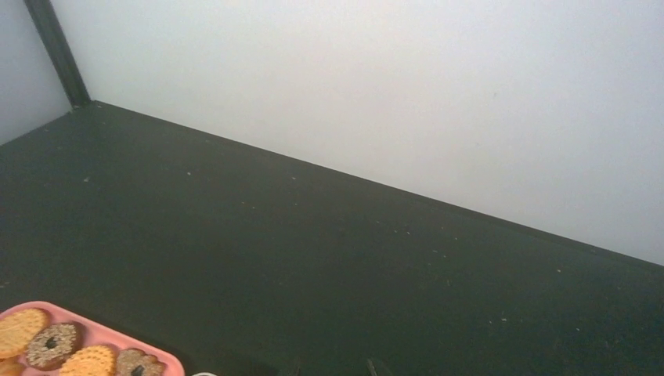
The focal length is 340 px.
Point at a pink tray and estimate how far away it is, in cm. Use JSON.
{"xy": [100, 336], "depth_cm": 34.8}
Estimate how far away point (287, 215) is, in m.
0.506
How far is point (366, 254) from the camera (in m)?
0.463
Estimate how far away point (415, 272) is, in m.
0.449
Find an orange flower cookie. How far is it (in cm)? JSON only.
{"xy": [26, 321], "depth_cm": 34.4}
